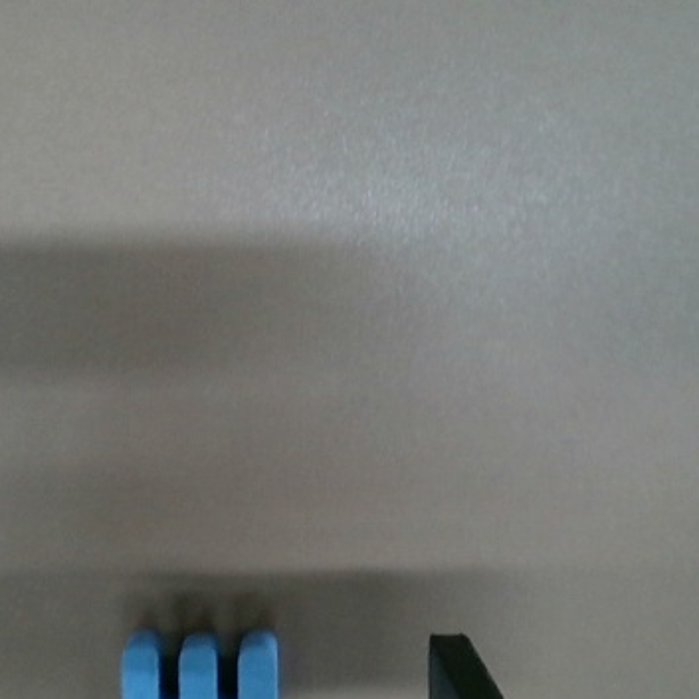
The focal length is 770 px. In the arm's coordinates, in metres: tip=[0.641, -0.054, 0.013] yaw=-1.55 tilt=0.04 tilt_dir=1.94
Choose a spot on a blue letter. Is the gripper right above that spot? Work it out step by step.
Blue letter: at (195, 686)
Where the gripper would land: (210, 614)
Error right in the picture ≈ -0.003 m
Error up in the picture ≈ -0.014 m
Picture right, in the arm's axes = (cos(yaw), sin(yaw)) = (cos(-1.55), sin(-1.55)) = (0.021, -1.000)
Picture up, in the arm's axes = (-sin(yaw), cos(yaw)) = (1.000, 0.021)
Move = error right * picture right + error up * picture up = -0.003 * (0.021, -1.000) + (-0.014) * (1.000, 0.021) = (-0.014, 0.003) m
Target = tip + move = (0.641, -0.054) + (-0.014, 0.003) = (0.627, -0.051) m
Distance to move = sqrt((-0.014)^2 + 0.003^2) = 0.014 m
Lined up (within 0.02 m)? 0.014 < 0.02, so yes
